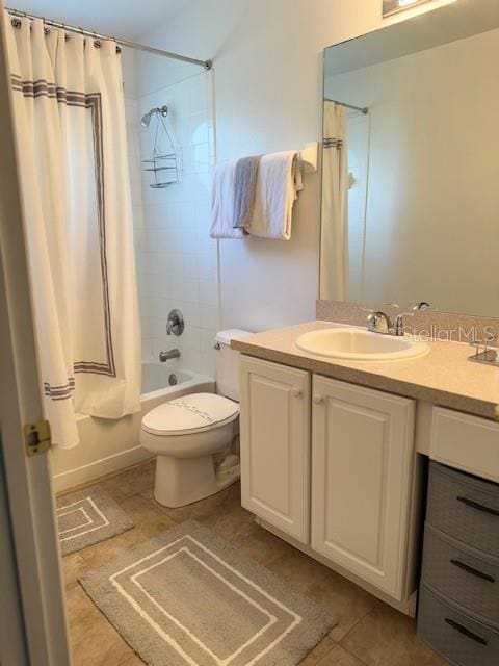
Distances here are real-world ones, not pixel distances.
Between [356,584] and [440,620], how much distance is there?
0.37 m

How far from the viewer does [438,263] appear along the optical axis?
5.80 ft

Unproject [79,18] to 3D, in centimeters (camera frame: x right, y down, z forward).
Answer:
(-100, -184, 271)

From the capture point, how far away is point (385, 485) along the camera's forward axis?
4.78 ft

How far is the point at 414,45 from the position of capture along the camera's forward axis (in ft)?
5.59

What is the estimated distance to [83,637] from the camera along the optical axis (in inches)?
59.2

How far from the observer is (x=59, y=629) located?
82 cm

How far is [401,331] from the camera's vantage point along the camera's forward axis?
1824 mm

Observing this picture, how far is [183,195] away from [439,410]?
2.14 m

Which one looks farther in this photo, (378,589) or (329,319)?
(329,319)

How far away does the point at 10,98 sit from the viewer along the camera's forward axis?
0.67 m

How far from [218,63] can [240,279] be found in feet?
3.73

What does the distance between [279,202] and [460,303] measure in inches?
35.2

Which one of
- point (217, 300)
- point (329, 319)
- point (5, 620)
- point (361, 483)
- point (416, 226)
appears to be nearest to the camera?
point (5, 620)

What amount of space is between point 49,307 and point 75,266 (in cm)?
40

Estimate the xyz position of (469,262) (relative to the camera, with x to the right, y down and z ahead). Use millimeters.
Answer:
(801, -256, 1682)

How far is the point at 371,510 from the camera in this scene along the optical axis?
1.50 meters

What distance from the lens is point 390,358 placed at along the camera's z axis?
153 cm

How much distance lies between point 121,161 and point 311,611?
214 centimetres

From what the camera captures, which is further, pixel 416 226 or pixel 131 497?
pixel 131 497

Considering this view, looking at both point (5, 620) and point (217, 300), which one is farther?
point (217, 300)

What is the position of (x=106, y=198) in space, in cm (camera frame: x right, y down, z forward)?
(-71, -67, 229)

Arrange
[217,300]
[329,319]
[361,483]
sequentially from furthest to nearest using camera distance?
1. [217,300]
2. [329,319]
3. [361,483]
